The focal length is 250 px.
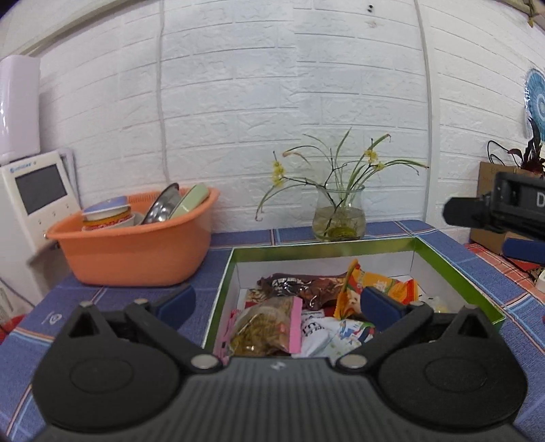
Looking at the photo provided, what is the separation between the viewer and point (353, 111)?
20.88 inches

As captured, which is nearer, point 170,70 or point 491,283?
point 491,283

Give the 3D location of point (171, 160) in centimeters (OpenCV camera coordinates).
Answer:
(-25.7, -15.4, 54.3)

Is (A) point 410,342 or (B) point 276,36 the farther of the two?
(B) point 276,36

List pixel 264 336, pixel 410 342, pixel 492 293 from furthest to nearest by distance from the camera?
pixel 492 293 → pixel 264 336 → pixel 410 342

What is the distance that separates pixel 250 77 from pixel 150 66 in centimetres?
25.0

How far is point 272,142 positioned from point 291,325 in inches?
16.95

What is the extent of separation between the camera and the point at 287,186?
58.2 cm

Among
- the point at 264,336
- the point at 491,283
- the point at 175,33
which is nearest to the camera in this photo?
the point at 264,336

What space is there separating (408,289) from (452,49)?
70.6 centimetres

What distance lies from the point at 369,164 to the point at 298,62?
284 mm

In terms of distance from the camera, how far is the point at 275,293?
29.0 cm

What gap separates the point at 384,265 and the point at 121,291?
1.421 feet

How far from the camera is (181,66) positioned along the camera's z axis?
1.529ft

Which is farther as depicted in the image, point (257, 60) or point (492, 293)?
point (257, 60)

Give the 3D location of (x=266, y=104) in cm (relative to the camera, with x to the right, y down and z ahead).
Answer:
(-3.1, -26.9, 51.6)

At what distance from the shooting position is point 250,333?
0.695ft

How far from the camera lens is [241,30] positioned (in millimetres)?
446

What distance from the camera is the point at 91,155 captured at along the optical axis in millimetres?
513

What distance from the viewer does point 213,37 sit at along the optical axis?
0.448m

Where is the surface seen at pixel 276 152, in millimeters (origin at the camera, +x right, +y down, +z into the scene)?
(-9, -166, 555)

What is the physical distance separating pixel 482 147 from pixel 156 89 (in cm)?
91.6

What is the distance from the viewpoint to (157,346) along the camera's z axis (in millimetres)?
66
